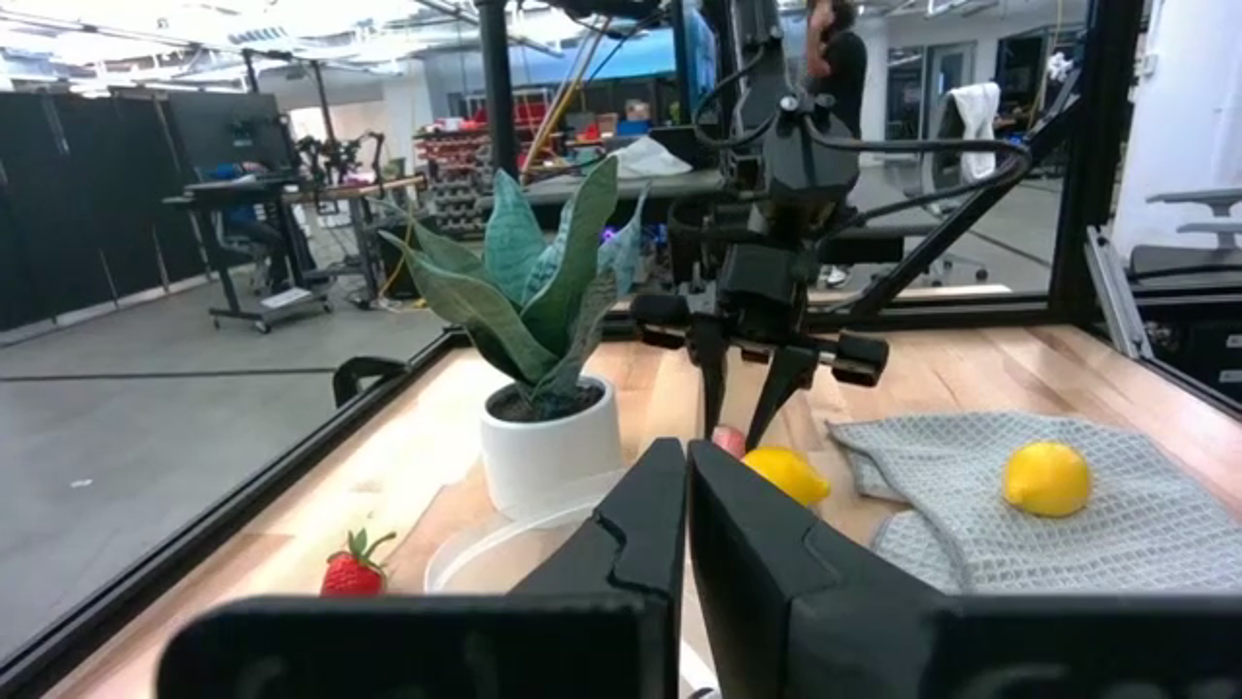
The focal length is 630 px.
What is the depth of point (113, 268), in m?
3.915
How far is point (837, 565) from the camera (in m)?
0.062
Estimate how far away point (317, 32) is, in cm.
448.3
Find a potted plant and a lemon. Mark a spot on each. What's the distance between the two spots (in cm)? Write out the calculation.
Potted plant: pixel (528, 298), depth ≈ 39.9 cm
Lemon: pixel (1045, 472), depth ≈ 35.2 cm
Difference across the image ≈ 31.5 cm
Depth difference = 39.9 - 35.2 = 4.7 cm
Straight-line distance = √(difference across the image² + depth difference²) = √(31.5² + 4.7²) = 31.8 cm
